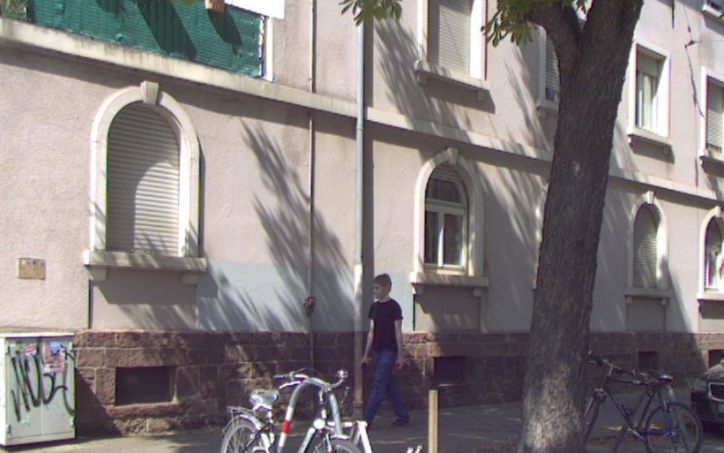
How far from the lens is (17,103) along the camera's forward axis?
29.1 feet

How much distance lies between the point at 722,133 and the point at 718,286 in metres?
3.35

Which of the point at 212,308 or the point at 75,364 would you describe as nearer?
the point at 75,364

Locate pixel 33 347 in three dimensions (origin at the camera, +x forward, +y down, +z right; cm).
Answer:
(818, 110, -315)

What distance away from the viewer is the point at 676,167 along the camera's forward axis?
18.7 meters

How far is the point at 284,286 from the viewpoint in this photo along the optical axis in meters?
11.2

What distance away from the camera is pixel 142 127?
33.0 feet

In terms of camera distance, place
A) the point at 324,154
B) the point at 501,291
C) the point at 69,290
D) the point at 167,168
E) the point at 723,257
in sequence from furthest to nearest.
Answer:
the point at 723,257 → the point at 501,291 → the point at 324,154 → the point at 167,168 → the point at 69,290

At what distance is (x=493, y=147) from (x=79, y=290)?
294 inches

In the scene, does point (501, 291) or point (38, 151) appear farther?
point (501, 291)

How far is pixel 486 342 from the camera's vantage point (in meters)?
13.9

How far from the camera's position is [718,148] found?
20.1 m

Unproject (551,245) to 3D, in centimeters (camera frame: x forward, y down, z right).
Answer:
(794, 18, 169)

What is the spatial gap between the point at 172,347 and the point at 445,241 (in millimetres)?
5516

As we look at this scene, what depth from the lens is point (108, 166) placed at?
950cm

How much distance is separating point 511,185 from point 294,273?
4.89 meters

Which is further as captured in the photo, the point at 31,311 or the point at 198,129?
the point at 198,129

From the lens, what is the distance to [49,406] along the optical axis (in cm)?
822

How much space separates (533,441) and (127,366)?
4.44m

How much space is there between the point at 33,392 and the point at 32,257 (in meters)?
1.44

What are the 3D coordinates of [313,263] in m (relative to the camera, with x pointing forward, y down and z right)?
(11.53, 0.48, -0.65)

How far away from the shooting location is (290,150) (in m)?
11.4

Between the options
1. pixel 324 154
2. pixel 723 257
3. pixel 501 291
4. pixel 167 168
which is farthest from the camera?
pixel 723 257
